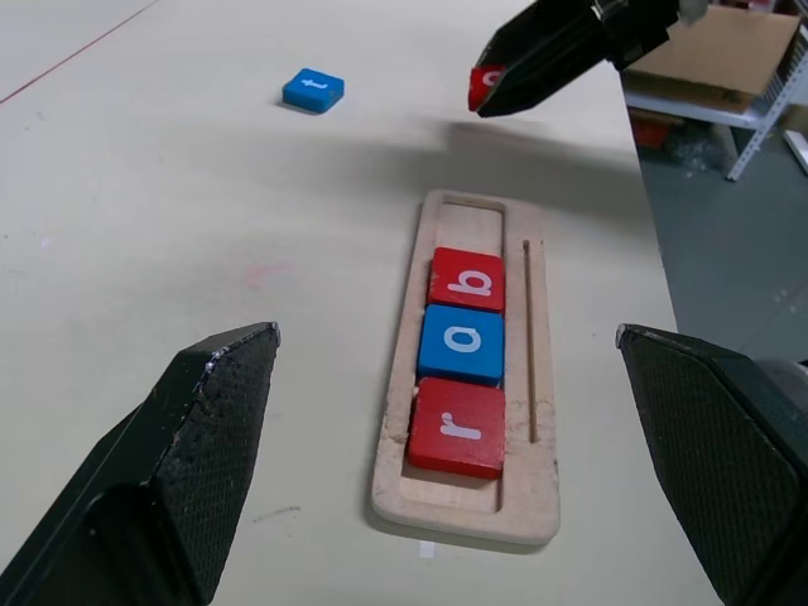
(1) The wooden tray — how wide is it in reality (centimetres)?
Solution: Around 6.2 cm, I'd say.
